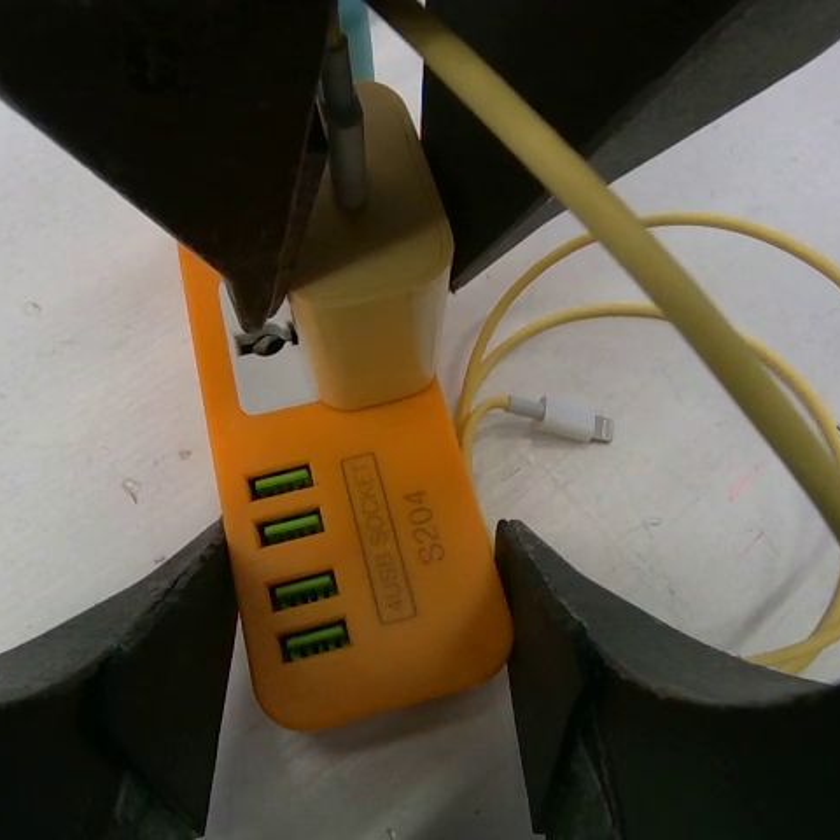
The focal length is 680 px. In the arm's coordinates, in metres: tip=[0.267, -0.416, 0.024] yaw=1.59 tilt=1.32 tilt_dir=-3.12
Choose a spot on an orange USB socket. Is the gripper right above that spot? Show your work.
Orange USB socket: pixel (447, 613)
Going straight down, the gripper lands at: (376, 538)
Gap right in the image ~ 0.014 m
Gap up in the image ~ -0.020 m
Image right, in the arm's axes = (cos(yaw), sin(yaw)) = (cos(1.59), sin(1.59)) = (-0.019, 1.000)
Image up, in the arm's axes = (-sin(yaw), cos(yaw)) = (-1.000, -0.019)
Move = gap right * image right + gap up * image up = 0.014 * (-0.019, 1.000) + (-0.020) * (-1.000, -0.019) = (0.020, 0.014) m
Target = tip + move = (0.267, -0.416) + (0.020, 0.014) = (0.287, -0.402) m
Distance to move = sqrt(0.020**2 + 0.014**2) = 0.024 m
Lined up (within 0.02 m)? 0.024 >= 0.02, so no
